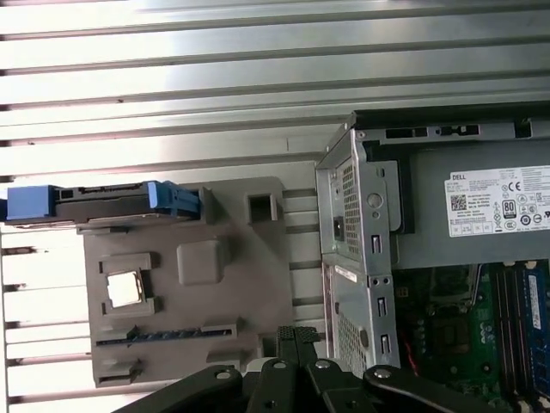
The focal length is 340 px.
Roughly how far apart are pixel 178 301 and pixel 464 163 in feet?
0.98

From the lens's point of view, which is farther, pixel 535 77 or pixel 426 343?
pixel 535 77

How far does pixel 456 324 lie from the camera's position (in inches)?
14.13

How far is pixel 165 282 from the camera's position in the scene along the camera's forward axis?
1.199 ft

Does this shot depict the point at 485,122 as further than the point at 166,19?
No

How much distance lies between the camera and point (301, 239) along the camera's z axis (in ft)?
1.24

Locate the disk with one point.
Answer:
(104, 201)

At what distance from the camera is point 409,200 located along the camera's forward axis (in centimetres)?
21.2

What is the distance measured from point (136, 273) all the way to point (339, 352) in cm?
21.7

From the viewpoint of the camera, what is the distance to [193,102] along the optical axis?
0.38m

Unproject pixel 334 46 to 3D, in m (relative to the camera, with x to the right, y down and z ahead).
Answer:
(0.071, -0.188, 0.390)

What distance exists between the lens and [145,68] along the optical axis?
384 mm

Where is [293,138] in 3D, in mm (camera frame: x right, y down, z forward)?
(23, -80, 384)

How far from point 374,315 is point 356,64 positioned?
29.8 cm

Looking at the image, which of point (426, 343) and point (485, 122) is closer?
point (485, 122)

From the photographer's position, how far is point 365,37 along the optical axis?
0.39 meters

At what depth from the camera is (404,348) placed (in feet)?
1.17

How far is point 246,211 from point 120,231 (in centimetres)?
13.5
